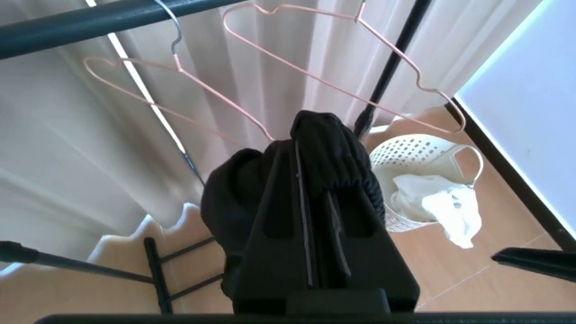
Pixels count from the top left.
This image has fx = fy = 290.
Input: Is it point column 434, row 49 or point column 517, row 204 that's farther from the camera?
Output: point column 517, row 204
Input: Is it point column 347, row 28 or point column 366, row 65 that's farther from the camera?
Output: point column 366, row 65
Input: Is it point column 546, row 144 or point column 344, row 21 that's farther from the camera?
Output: point column 546, row 144
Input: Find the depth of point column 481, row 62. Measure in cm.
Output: 138.1
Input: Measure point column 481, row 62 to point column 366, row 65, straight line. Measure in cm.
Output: 79.9
